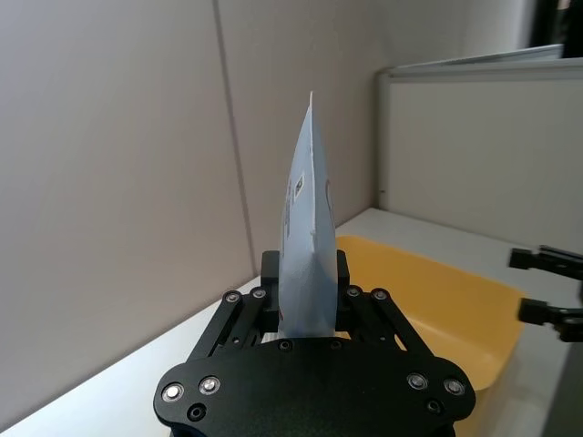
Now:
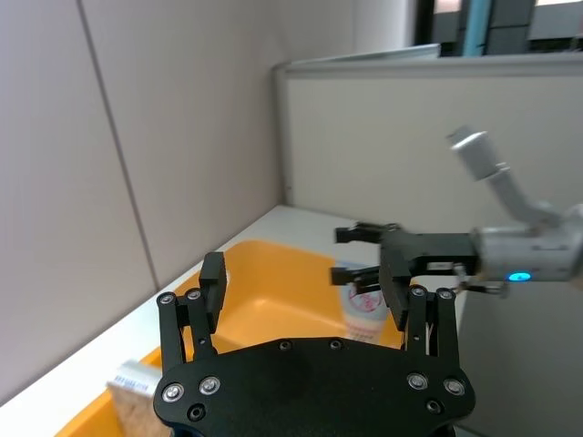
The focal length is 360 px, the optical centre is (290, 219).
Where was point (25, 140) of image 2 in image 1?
[172, 133]
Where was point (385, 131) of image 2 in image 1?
[494, 137]
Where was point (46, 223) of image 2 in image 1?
[178, 203]
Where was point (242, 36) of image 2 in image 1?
[352, 42]
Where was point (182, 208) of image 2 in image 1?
[285, 201]
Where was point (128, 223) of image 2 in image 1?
[240, 210]
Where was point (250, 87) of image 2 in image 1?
[354, 91]
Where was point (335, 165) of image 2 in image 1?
[434, 170]
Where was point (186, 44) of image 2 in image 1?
[301, 50]
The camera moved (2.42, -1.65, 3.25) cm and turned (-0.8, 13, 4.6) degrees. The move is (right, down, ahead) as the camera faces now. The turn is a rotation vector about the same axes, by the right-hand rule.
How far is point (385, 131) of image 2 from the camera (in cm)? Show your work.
In image 1: (494, 137)
Lens distortion: small
Without the rotation = (494, 137) rotated by (0.8, -13, -4.6) degrees = (391, 128)
Disparity in x = 391 - 385 = 6 px, too small to triangulate
Estimated depth ≈ 78.5 cm
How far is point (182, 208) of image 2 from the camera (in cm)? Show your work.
In image 1: (285, 201)
Lens distortion: small
Without the rotation = (285, 201) rotated by (0.8, -13, -4.6) degrees = (200, 199)
Disparity in x = 200 - 182 = 18 px
Pixels from centre = 200 - 290 = -90 px
Depth = (focal length * move right - pixels from centre * move ahead) / disparity = (360 * 2.42 - (-90) * 3.25) / 18 = (871.2 - (-292.5)) / 18 = 1163.7 / 18 = 64.7 cm
